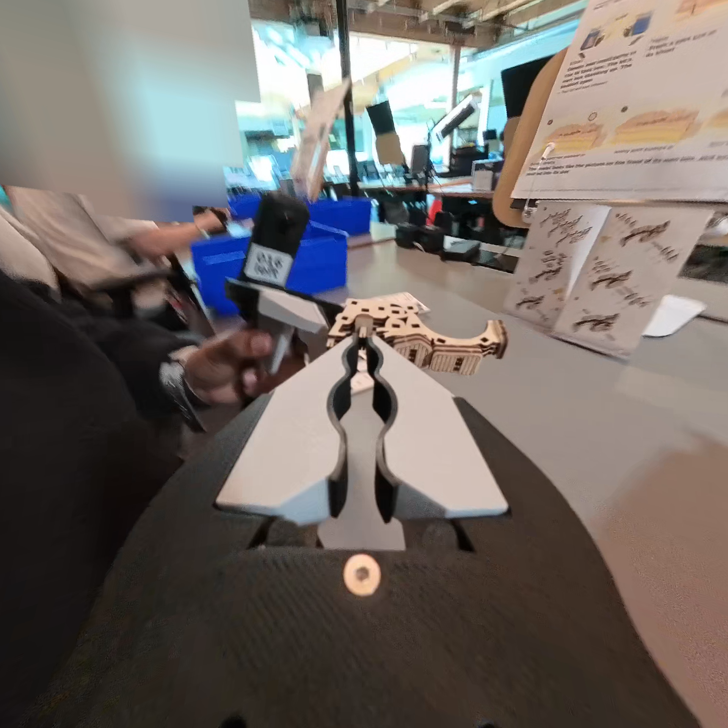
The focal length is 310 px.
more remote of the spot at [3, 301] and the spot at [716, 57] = the spot at [716, 57]
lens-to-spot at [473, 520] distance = 6 centimeters
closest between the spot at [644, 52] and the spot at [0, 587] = the spot at [0, 587]
